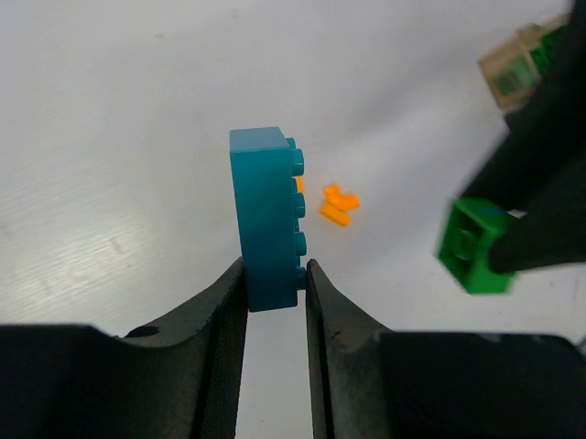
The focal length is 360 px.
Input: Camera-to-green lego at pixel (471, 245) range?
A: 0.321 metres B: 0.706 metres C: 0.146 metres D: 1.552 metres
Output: C: 0.146 metres
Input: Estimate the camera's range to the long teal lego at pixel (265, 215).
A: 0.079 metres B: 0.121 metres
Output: B: 0.121 metres
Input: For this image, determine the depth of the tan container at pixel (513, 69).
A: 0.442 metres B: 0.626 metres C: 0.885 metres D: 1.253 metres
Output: A: 0.442 metres
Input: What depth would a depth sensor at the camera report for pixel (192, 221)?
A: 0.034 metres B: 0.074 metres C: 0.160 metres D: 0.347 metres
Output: D: 0.347 metres
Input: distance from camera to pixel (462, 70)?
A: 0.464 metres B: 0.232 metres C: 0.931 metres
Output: A: 0.464 metres
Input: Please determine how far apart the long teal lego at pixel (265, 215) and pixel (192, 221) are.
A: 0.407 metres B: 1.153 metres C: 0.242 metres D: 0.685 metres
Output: C: 0.242 metres
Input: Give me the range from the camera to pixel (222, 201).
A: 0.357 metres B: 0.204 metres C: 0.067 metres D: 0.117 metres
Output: A: 0.357 metres
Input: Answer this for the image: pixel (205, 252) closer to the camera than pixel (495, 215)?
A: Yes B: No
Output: B: No
